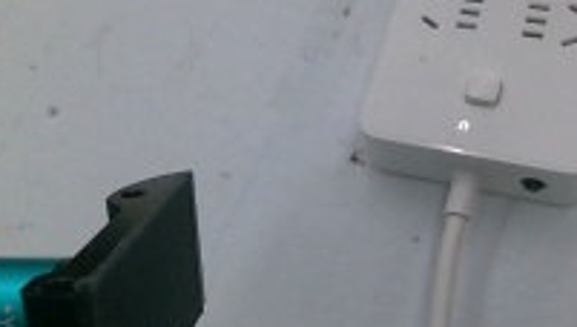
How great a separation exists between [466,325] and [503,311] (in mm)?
14

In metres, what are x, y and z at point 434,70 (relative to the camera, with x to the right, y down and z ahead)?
(0.055, -0.035, 0.229)

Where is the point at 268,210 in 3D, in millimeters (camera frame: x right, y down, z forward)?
(-7, 20, 255)

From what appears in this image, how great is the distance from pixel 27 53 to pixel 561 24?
25.9 centimetres

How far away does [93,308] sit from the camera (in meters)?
0.07

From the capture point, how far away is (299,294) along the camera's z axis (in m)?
0.23

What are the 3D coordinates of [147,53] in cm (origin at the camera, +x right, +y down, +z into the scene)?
(-6.7, -5.3, 31.5)

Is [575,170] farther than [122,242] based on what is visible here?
Yes

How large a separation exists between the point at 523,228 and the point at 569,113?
1.77 inches

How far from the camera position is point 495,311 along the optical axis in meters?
0.21

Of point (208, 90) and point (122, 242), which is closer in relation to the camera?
point (122, 242)

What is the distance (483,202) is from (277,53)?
121 mm

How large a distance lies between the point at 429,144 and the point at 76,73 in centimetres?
19.0

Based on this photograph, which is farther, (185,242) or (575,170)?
(575,170)

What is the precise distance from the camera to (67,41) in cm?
33.4

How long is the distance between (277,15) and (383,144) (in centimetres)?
11.0

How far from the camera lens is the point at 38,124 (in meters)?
0.31

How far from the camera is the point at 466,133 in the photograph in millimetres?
213

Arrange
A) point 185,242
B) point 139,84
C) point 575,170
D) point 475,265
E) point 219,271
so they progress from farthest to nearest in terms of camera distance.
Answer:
point 139,84 > point 219,271 > point 475,265 > point 575,170 > point 185,242

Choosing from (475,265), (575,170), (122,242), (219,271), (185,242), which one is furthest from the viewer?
(219,271)

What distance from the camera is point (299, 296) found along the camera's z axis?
0.766 ft

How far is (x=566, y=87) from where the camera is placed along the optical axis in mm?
211

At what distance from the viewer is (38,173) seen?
29.8cm
